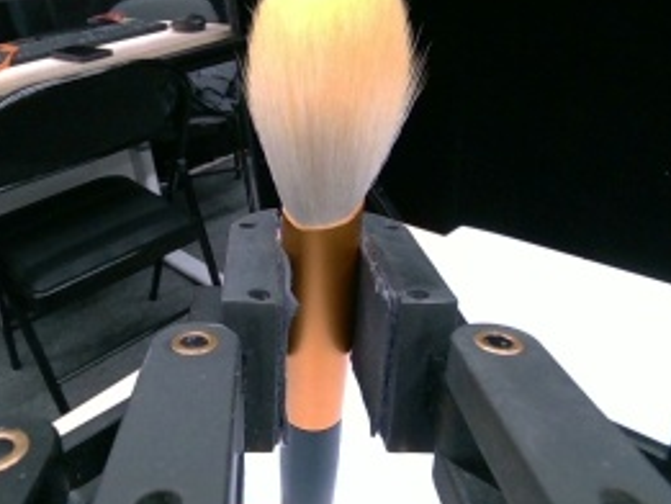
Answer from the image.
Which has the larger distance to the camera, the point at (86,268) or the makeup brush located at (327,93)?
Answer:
It's the point at (86,268).
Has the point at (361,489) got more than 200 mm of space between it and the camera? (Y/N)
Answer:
Y
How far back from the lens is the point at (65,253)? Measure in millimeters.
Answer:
1052 mm or so.
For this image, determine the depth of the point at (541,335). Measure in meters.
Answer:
That's 0.455 m.
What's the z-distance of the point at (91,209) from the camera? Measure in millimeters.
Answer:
It's about 1224 mm away.
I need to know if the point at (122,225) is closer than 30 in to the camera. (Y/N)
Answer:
N
